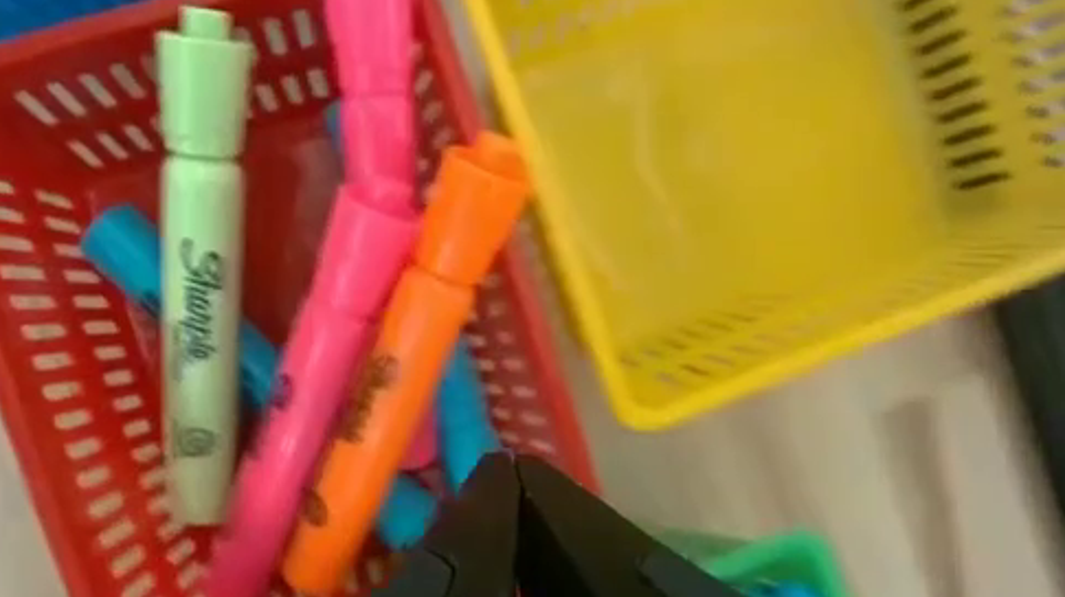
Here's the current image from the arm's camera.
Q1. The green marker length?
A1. approx. 11.7 centimetres

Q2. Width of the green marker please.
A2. approx. 1.6 centimetres

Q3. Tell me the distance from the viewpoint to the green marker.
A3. approx. 14.3 centimetres

